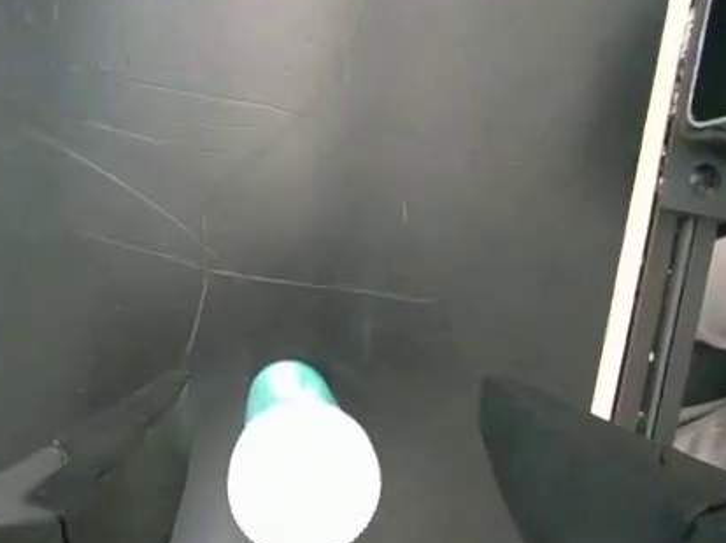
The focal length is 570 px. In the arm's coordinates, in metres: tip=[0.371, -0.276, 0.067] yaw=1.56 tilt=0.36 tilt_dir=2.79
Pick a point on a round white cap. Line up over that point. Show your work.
Round white cap: at (304, 482)
Spot straight below the gripper: (341, 396)
Offset right in the image ~ -0.008 m
Offset up in the image ~ -0.013 m
Image right, in the arm's axes = (cos(yaw), sin(yaw)) = (cos(1.56), sin(1.56)) = (0.011, 1.000)
Image up, in the arm's axes = (-sin(yaw), cos(yaw)) = (-1.000, 0.011)
Move = offset right * image right + offset up * image up = -0.008 * (0.011, 1.000) + (-0.013) * (-1.000, 0.011) = (0.013, -0.008) m
Target = tip + move = (0.371, -0.276) + (0.013, -0.008) = (0.384, -0.284) m
Length of the move = sqrt(0.013**2 + (-0.008)**2) = 0.015 m
Lined up to begin with (within 0.02 m)? 0.015 < 0.02, so yes
